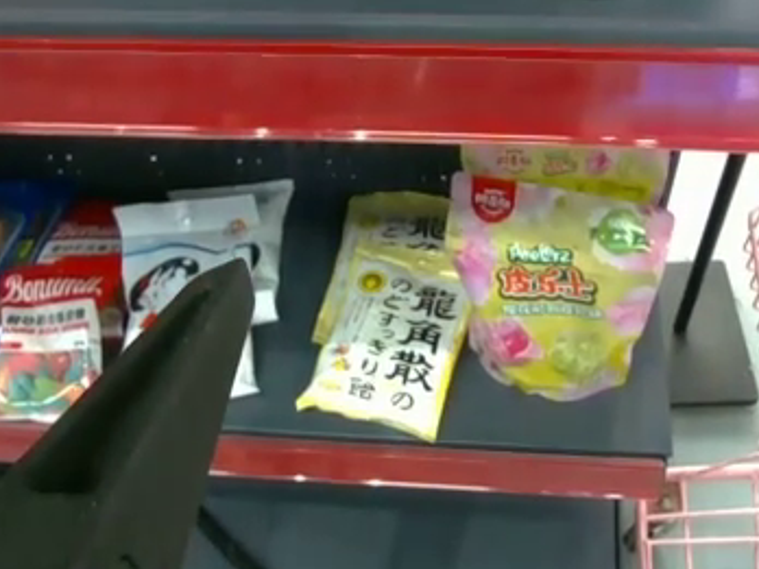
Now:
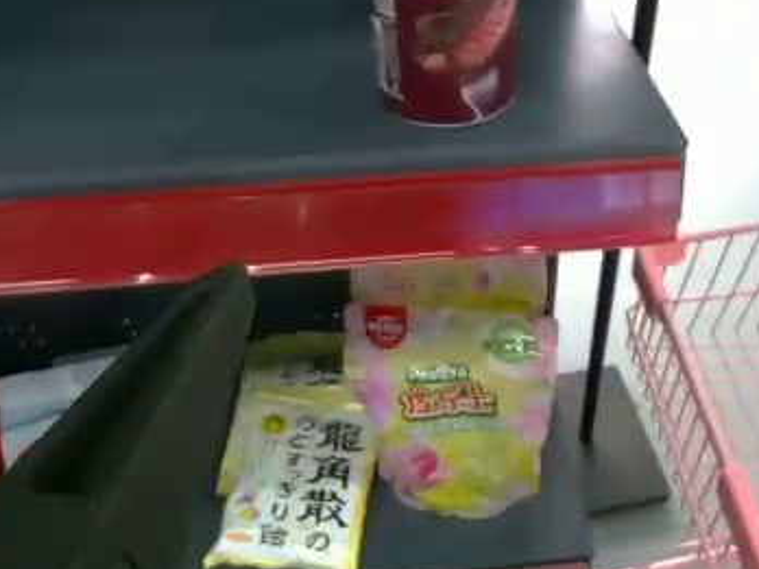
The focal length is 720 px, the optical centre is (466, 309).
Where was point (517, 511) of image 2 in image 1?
[601, 399]
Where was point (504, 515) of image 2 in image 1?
[587, 401]
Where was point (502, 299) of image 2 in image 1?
[617, 184]
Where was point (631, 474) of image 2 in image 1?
[722, 373]
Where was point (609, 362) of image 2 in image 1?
[717, 257]
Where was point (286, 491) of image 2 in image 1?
[377, 349]
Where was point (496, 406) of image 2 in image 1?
[595, 295]
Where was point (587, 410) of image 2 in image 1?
[686, 301]
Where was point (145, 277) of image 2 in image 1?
[260, 132]
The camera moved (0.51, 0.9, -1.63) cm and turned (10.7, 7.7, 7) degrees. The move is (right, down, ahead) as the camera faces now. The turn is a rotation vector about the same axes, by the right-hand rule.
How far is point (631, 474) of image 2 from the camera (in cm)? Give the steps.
Same point in image 1: (722, 373)
Lens distortion: small
With the camera's turn undone = (722, 373) rotated by (-10.7, -7.7, -7) degrees = (637, 481)
Disparity in y = 481 - 474 = 7 px, too small to triangulate
Depth by eye ≈ 122.8 cm
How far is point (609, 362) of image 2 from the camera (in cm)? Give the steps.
Same point in image 1: (717, 257)
Lens distortion: small
With the camera's turn undone = (717, 257) rotated by (-10.7, -7.7, -7) degrees = (613, 368)
Disparity in y = 368 - 362 = 6 px, too small to triangulate
Depth by eye ≈ 139.2 cm
